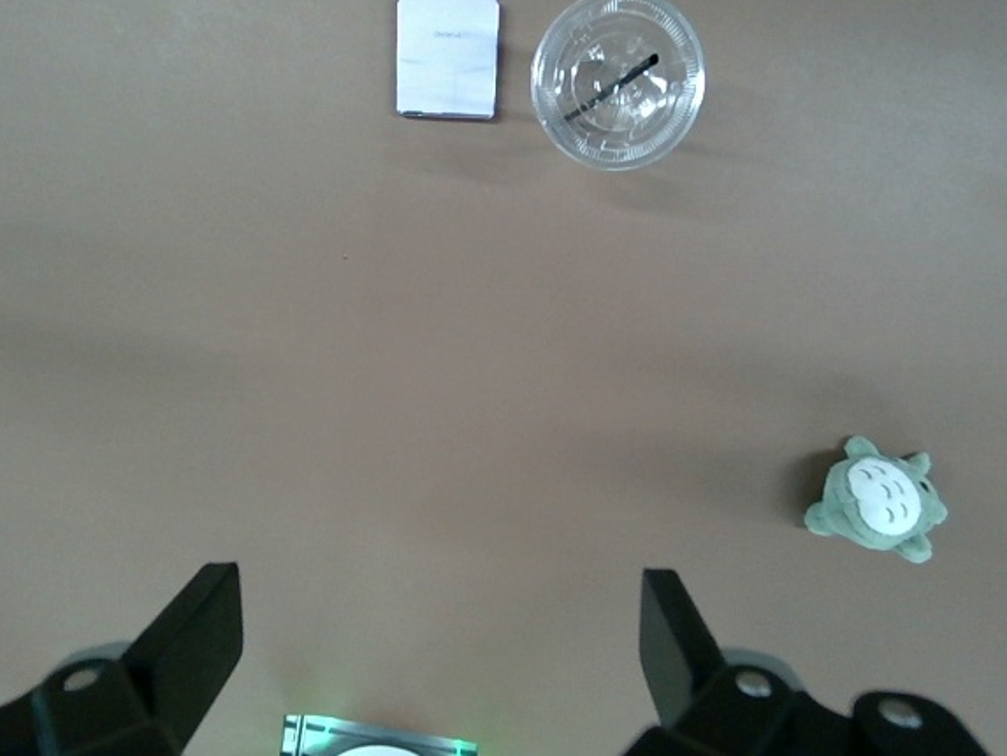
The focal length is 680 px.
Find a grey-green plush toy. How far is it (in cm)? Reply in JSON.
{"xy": [881, 501], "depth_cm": 53.6}
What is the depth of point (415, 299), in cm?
56.6
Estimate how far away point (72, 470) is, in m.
0.613
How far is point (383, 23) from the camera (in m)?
0.511
